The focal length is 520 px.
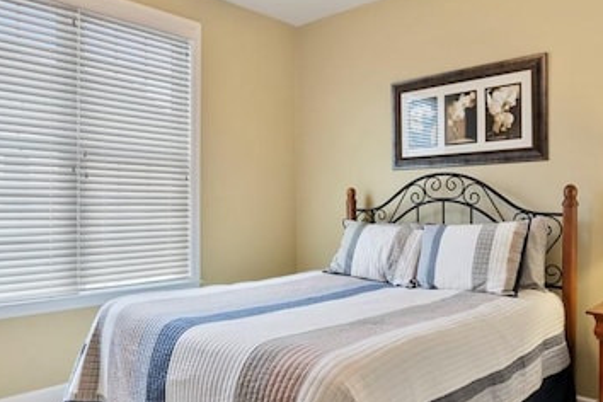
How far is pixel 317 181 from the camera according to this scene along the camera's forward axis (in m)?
4.36

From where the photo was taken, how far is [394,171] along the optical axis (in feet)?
12.5

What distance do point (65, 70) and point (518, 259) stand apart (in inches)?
110

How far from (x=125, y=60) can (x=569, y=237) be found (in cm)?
291

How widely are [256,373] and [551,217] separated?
7.11 feet

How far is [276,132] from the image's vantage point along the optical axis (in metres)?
4.40

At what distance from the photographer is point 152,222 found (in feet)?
11.7

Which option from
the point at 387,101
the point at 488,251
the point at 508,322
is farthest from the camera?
the point at 387,101

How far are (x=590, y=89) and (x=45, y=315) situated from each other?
3383 mm

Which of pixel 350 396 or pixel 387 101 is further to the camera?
pixel 387 101

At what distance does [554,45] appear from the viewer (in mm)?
3021

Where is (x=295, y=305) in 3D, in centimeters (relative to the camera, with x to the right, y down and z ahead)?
(-3, 47, 233)

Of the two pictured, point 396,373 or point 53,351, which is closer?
point 396,373

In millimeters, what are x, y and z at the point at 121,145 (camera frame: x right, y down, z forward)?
(-1165, -360, 3389)

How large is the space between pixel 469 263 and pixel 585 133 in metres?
1.01

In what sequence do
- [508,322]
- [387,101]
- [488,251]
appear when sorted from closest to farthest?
[508,322]
[488,251]
[387,101]

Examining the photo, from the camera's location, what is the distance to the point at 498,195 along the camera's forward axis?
3.25 metres

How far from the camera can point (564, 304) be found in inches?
111

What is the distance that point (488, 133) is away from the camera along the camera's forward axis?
3295 millimetres

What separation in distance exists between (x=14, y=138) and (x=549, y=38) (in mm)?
3118

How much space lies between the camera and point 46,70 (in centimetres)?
304

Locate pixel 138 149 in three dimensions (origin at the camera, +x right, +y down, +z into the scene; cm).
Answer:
(-108, -35, 348)

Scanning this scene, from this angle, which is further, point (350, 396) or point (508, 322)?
point (508, 322)
